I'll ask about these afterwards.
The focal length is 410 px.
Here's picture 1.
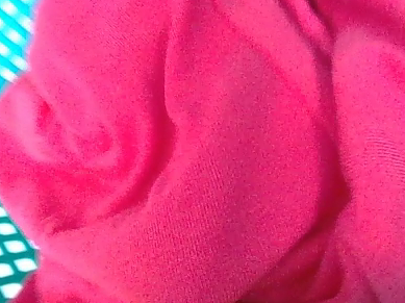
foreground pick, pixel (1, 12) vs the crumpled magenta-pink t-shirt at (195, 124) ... the crumpled magenta-pink t-shirt at (195, 124)
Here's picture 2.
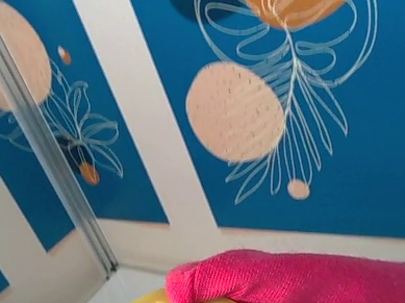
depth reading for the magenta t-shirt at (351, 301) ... 9.3 cm
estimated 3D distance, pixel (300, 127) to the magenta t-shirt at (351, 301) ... 52.2 cm
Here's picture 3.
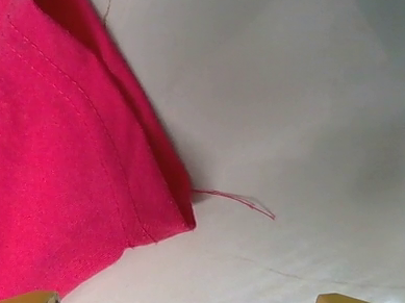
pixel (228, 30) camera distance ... 12.9 cm
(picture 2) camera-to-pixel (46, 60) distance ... 82.0 cm
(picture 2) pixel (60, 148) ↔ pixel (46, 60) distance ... 21.8 cm
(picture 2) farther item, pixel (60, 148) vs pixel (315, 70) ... pixel (60, 148)
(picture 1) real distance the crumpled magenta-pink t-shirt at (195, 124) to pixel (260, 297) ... 4.0 cm
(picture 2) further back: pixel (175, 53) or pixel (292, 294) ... pixel (175, 53)
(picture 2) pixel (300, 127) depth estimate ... 60.0 cm
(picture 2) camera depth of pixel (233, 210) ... 75.2 cm
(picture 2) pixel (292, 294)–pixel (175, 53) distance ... 59.3 cm
